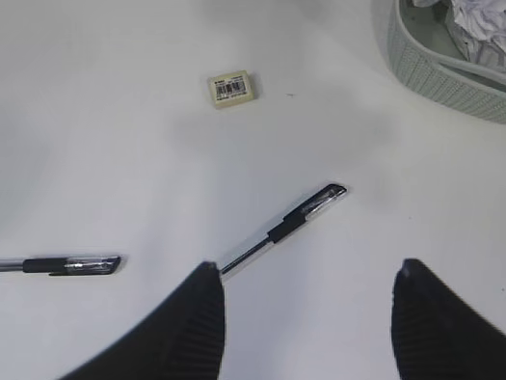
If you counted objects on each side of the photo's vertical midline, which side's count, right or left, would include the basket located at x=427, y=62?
right
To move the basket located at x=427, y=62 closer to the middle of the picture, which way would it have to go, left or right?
left
